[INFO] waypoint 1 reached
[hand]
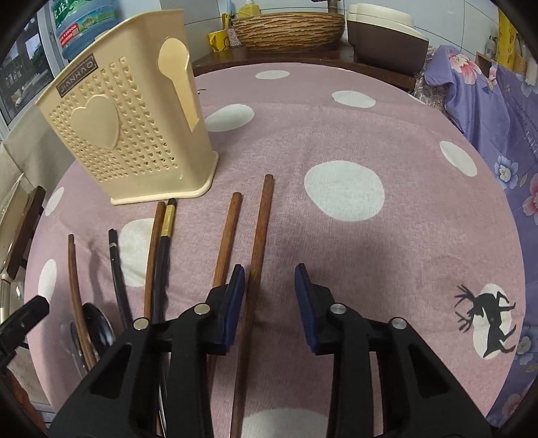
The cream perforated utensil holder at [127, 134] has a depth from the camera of 0.117 m.
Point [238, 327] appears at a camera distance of 0.113 m.
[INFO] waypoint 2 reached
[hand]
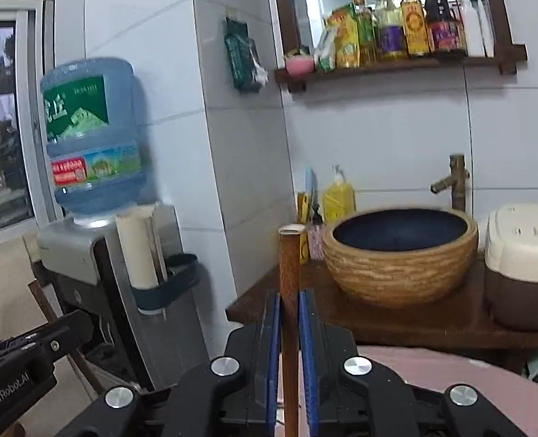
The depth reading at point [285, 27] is 0.983 m.
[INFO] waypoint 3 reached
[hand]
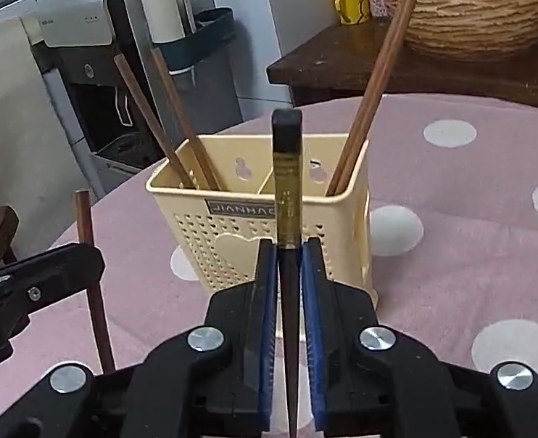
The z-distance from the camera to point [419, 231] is 0.419 m.
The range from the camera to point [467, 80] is 0.634 m.
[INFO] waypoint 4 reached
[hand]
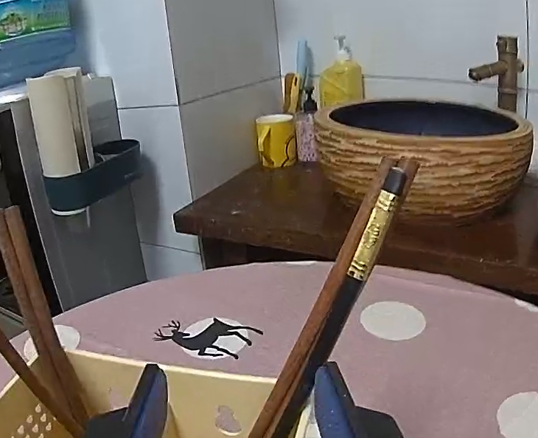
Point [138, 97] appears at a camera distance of 0.813 m.
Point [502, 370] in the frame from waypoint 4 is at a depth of 0.368 m.
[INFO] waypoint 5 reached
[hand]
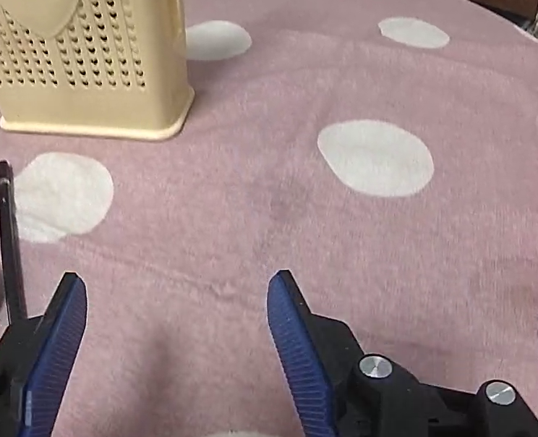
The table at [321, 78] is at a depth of 0.309 m.
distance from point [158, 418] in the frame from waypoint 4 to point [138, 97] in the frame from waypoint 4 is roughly 0.794 m
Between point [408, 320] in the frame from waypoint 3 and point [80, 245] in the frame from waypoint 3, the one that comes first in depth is point [80, 245] in the frame from waypoint 3.
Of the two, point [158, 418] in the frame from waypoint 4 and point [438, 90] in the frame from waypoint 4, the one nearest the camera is point [158, 418] in the frame from waypoint 4.
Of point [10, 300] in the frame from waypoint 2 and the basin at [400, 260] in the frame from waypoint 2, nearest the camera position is the basin at [400, 260] in the frame from waypoint 2.
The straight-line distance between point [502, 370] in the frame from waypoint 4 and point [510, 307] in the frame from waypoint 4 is 0.111 m.
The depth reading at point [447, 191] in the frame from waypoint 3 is 0.453 m.
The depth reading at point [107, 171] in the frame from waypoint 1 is 0.151 m.
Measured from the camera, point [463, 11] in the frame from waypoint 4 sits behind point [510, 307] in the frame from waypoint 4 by 0.377 m.
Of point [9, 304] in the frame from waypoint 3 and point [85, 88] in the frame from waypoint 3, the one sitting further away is point [85, 88] in the frame from waypoint 3.
